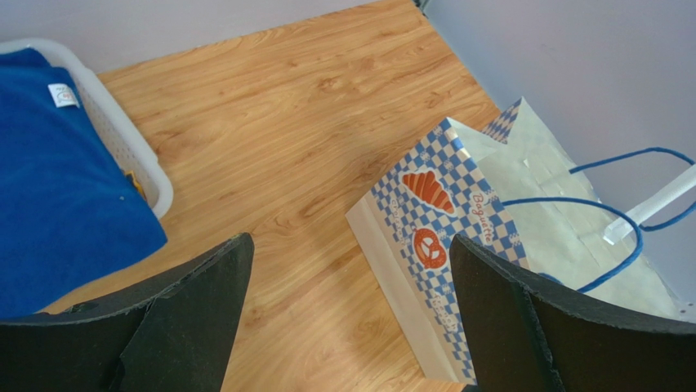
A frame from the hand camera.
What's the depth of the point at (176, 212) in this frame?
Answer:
488 millimeters
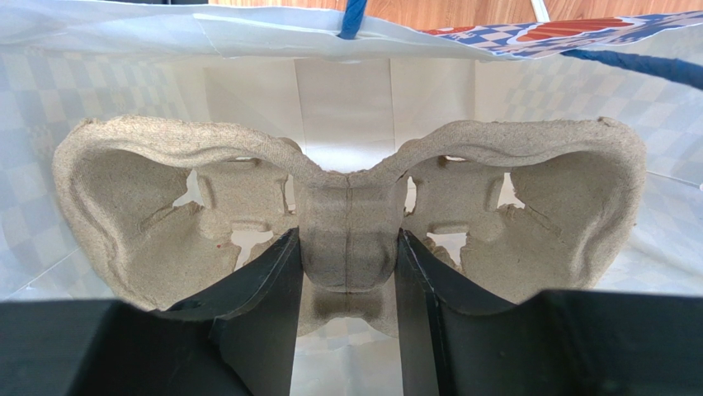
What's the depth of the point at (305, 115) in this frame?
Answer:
366 millimeters
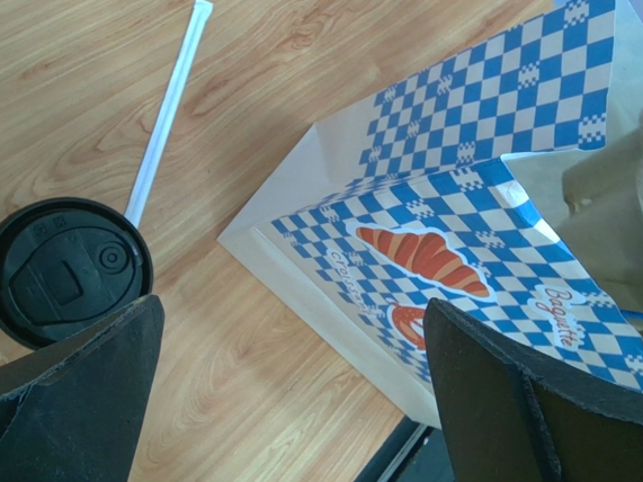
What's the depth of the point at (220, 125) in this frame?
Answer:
416 millimeters
